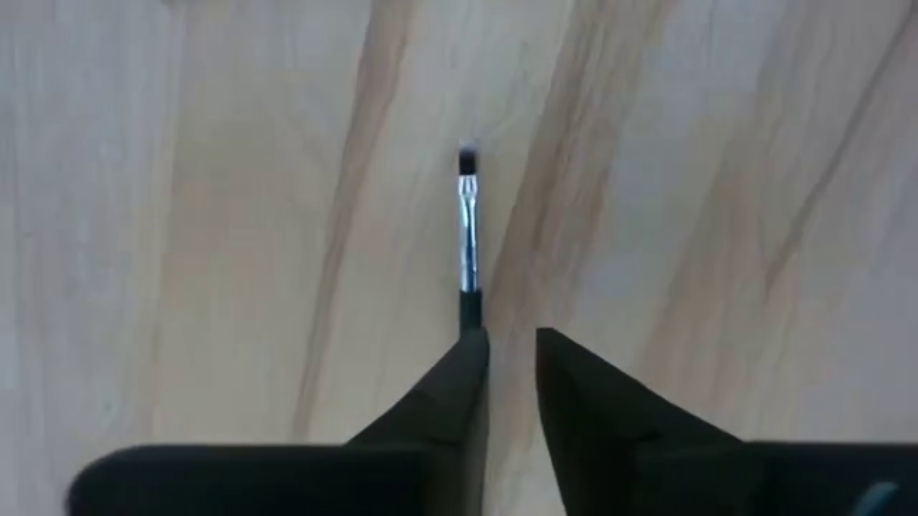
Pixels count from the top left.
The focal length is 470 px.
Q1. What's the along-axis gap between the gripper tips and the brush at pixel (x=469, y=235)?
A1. 2.5 cm forward.

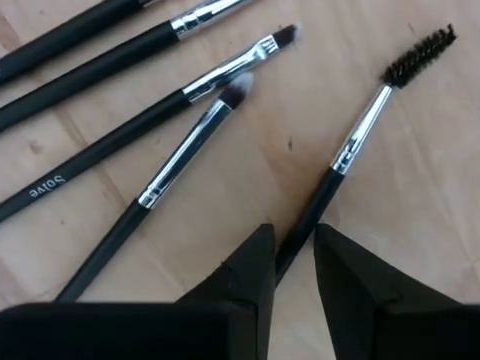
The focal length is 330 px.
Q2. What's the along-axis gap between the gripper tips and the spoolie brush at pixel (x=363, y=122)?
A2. 0.7 cm forward.

